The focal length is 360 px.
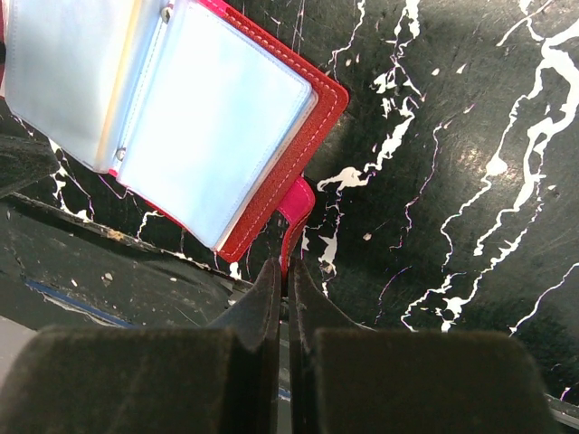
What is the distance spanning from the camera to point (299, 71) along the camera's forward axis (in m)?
0.134

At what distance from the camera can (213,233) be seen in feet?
0.570

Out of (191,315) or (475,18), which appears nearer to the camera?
(475,18)

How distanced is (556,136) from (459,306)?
0.279ft

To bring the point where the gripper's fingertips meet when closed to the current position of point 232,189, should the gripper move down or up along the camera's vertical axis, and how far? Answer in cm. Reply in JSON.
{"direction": "up", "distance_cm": 3.4}

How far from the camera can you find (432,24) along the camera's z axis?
0.120 m

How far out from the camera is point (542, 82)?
0.391ft

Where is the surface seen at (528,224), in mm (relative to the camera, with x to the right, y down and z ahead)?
(96, 2, 142)

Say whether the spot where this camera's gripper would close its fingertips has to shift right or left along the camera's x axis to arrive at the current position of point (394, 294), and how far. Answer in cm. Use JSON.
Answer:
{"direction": "right", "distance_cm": 5.3}

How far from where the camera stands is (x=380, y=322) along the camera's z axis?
0.187 metres

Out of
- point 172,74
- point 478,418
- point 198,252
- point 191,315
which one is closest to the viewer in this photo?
point 478,418

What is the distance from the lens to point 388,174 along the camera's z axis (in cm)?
14.9

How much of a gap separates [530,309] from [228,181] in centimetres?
14.8

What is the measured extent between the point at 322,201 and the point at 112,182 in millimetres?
117

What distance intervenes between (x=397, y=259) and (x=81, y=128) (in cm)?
16.2

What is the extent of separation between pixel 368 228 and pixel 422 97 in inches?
2.37

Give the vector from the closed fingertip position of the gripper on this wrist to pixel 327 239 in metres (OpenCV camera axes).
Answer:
(0.020, -0.011, 0.023)

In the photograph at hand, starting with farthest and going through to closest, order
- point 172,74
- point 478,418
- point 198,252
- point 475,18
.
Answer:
point 198,252, point 172,74, point 475,18, point 478,418

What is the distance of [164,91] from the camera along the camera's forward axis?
0.490ft

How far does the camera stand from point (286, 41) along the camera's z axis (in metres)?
0.136

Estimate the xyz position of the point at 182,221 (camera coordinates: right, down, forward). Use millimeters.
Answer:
(-54, 0, 176)

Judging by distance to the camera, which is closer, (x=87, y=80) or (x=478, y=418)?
(x=478, y=418)

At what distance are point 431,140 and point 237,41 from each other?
83mm

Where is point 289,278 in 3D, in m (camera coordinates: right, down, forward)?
(0.000, 0.019, 0.118)

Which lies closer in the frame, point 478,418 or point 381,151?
point 478,418

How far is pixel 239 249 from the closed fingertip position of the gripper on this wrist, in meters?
0.039

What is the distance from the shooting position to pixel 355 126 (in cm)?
14.3
